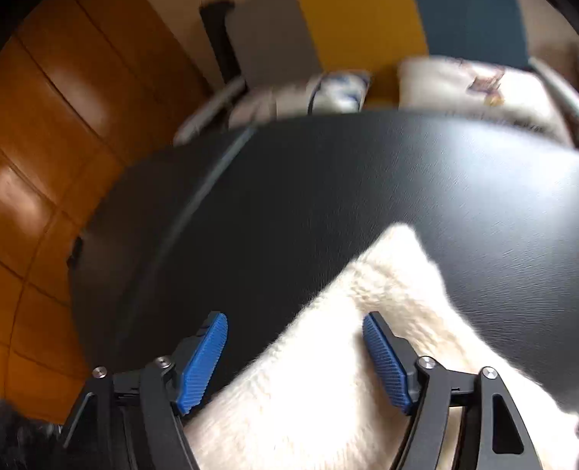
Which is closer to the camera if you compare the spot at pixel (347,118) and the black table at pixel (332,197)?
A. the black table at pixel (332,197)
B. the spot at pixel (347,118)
A
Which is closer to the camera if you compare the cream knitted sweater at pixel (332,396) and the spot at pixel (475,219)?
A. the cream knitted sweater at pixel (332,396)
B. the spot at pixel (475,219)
A
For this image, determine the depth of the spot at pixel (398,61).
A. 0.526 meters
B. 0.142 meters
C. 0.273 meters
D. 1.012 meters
A
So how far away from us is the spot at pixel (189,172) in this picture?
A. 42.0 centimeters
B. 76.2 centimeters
A
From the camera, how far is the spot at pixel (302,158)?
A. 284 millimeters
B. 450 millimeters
A
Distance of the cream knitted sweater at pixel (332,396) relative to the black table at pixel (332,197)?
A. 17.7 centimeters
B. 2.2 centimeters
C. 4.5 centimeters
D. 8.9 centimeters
A
